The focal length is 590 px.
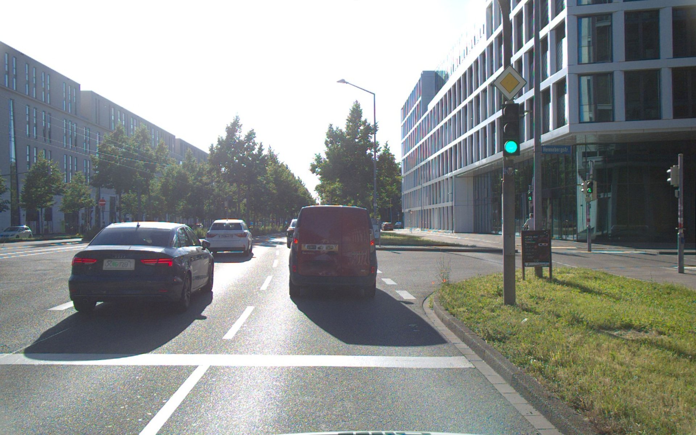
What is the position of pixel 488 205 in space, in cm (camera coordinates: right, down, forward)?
(1626, -95, 7035)

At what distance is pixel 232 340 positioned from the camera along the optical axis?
735 cm

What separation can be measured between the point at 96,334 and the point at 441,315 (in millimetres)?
5088

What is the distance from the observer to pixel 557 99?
3830cm

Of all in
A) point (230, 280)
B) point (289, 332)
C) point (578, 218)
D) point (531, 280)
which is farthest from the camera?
point (578, 218)

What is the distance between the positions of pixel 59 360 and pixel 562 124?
3576cm

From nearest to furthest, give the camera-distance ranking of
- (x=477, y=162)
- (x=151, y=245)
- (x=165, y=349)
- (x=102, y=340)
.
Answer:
1. (x=165, y=349)
2. (x=102, y=340)
3. (x=151, y=245)
4. (x=477, y=162)

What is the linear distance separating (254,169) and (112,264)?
46156 mm

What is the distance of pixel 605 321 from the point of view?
7634 millimetres

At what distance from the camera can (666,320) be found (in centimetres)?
761

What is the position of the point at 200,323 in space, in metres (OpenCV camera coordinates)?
(-2.24, 1.52, 8.57)

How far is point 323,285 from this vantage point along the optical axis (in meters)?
10.9

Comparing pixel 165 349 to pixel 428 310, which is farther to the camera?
pixel 428 310

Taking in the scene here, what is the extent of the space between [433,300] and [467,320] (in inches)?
113

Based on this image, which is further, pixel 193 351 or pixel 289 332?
pixel 289 332

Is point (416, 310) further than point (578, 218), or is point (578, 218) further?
point (578, 218)

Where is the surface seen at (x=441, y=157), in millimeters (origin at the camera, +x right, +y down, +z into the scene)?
(11781, -7166, 78384)

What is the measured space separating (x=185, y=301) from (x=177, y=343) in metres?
2.25

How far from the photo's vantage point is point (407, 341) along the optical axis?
292 inches

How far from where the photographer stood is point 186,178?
74.9 meters

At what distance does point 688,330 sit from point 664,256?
19273 millimetres

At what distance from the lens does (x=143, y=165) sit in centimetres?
5476

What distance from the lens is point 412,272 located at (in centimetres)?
1741
